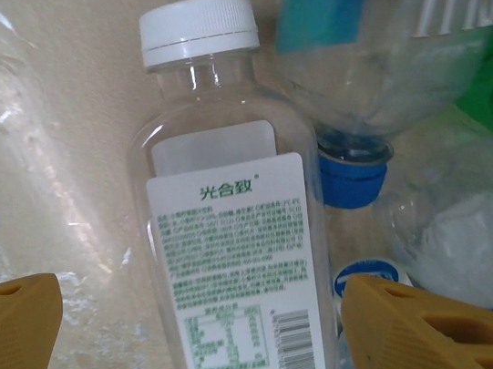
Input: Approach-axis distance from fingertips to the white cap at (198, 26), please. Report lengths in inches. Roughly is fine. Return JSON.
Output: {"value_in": 2}
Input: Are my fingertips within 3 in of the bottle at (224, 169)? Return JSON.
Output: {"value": true}
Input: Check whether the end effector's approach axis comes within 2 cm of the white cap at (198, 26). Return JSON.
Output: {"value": false}
